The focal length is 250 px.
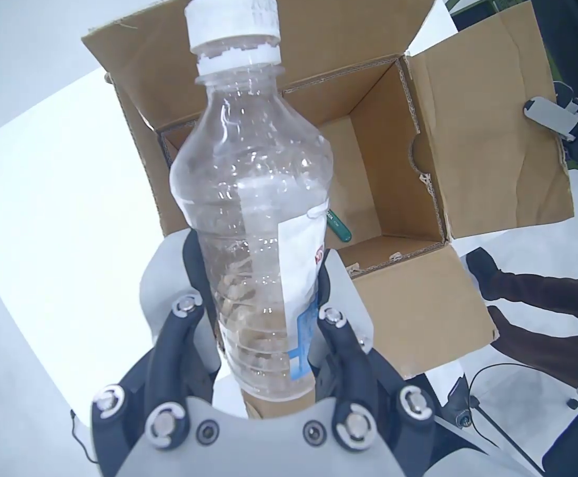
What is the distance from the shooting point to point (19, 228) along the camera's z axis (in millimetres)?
387

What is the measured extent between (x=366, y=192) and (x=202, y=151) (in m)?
0.42

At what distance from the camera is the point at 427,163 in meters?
0.33

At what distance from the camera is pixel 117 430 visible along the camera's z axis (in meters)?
0.06

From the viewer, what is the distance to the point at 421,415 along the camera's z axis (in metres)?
0.07

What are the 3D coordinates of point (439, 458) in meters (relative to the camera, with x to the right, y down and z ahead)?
(0.313, 0.449, 0.481)

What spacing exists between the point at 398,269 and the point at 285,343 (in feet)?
0.78

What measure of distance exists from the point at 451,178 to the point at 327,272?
29.6 cm

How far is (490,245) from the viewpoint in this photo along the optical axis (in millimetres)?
1204

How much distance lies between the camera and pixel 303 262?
0.353ft

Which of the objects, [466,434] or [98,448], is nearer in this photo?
[98,448]

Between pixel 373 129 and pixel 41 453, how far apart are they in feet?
5.87

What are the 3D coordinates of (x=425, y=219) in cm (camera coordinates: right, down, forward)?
(18.7, -2.6, 36.2)

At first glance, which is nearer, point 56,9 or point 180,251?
point 180,251

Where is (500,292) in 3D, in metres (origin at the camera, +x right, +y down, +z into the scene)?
(0.897, 0.229, 1.093)

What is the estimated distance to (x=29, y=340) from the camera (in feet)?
1.29

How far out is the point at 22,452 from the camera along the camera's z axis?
0.87 meters

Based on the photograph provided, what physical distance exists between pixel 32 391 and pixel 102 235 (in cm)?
115.6

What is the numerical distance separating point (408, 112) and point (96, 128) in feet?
1.60

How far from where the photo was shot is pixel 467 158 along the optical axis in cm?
31.5

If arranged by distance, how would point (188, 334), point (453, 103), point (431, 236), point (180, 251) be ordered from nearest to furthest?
point (188, 334) < point (180, 251) < point (453, 103) < point (431, 236)

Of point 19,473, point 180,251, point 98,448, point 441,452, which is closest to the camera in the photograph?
point 98,448
